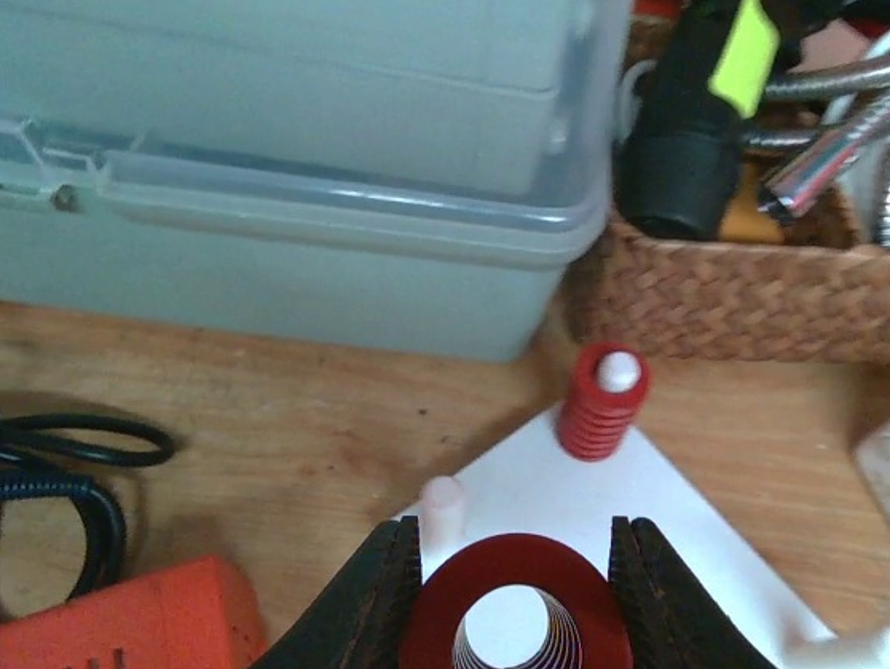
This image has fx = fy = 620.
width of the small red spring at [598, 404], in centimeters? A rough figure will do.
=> 3
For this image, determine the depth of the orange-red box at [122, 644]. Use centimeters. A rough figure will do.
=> 17
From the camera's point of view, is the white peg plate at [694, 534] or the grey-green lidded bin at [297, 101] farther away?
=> white peg plate
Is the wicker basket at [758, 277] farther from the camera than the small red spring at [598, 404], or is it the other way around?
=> wicker basket
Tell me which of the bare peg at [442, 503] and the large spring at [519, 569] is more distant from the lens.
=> bare peg
